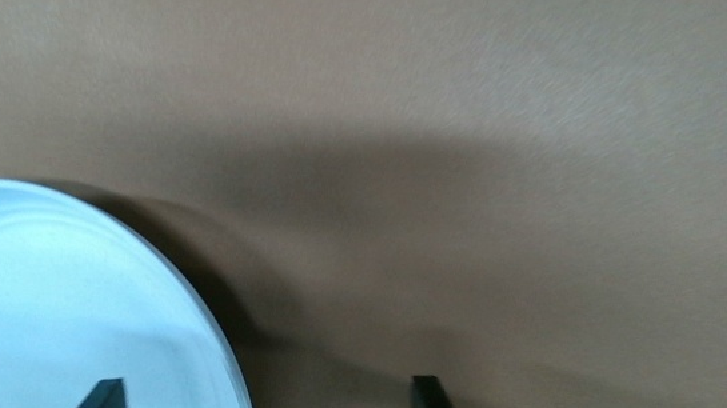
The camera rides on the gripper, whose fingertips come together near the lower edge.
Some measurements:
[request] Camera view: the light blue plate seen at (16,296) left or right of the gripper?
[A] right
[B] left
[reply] [B] left
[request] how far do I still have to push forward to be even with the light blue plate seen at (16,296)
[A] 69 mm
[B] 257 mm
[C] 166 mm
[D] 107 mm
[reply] [A] 69 mm
